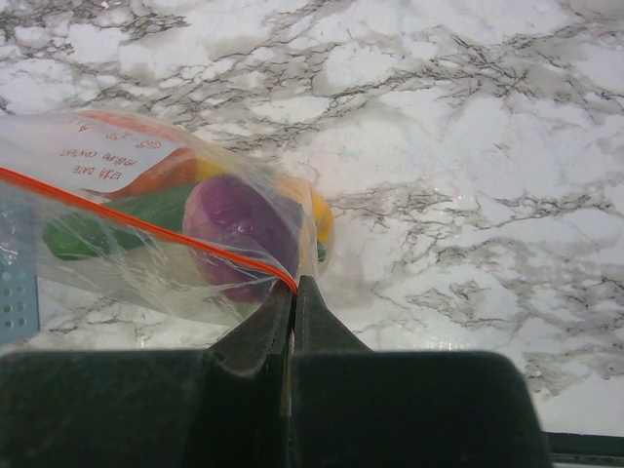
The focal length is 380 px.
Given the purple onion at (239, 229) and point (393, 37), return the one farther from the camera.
Farther: point (393, 37)

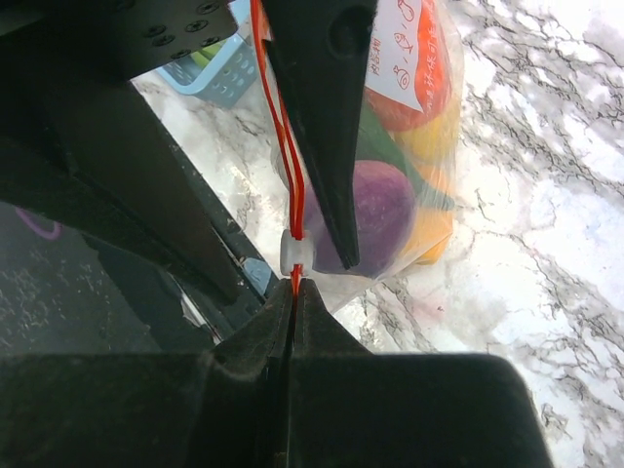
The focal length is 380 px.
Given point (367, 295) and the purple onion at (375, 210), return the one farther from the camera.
Farther: point (367, 295)

